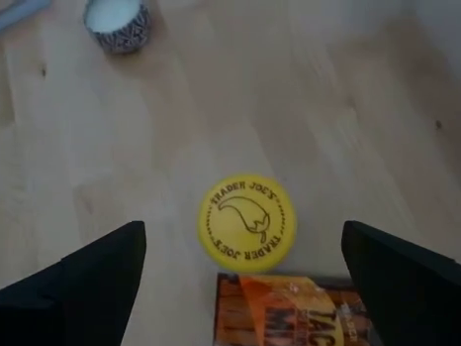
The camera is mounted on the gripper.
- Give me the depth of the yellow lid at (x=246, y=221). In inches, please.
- 6.0 inches.
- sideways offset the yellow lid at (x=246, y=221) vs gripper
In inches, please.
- Right by 0.2 inches.
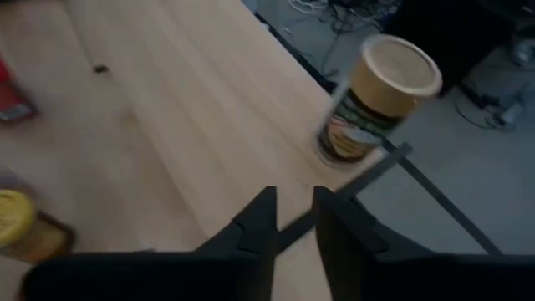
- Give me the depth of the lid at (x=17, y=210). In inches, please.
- 8.9 inches.
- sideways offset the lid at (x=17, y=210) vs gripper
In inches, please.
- Left by 8.8 inches.
